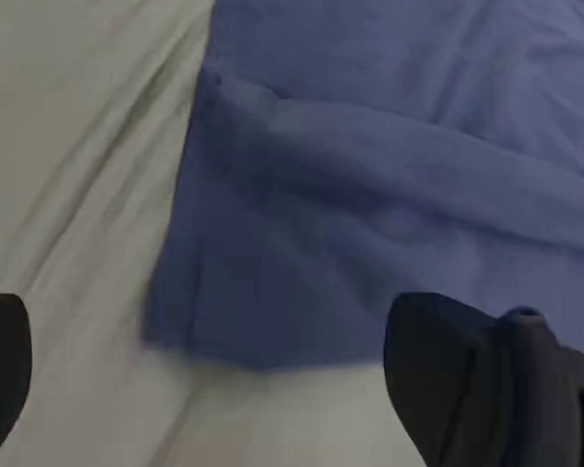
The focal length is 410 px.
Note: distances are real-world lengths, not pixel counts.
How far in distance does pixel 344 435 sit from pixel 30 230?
14.7 centimetres

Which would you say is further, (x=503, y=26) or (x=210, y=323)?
(x=503, y=26)

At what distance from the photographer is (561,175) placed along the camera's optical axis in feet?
0.773

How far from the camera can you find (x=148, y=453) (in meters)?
0.137

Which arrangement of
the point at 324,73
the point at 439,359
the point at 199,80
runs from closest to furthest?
1. the point at 439,359
2. the point at 199,80
3. the point at 324,73

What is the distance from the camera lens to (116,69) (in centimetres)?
16.1

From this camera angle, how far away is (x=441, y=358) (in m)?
0.087

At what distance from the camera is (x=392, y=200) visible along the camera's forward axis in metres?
0.189

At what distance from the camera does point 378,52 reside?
20.9 cm

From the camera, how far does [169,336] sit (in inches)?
5.79

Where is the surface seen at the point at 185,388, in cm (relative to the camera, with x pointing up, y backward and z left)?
(-5.9, -14.6, 3.6)

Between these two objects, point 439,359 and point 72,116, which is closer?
point 439,359

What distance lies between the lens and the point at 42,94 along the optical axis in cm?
14.8

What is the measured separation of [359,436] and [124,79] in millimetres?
182

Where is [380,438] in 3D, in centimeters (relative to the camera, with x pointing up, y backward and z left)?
(-8.7, -16.5, -3.9)

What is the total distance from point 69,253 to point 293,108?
0.377 feet

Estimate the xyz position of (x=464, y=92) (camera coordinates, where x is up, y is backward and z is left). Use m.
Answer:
(0.075, -0.224, -0.104)

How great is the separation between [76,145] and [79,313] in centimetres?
6.8

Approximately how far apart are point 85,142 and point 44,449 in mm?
124

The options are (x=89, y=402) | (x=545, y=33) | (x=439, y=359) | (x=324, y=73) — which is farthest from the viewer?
(x=545, y=33)

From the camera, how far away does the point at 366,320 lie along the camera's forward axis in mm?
172

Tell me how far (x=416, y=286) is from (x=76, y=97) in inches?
6.68

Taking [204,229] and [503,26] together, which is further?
[503,26]
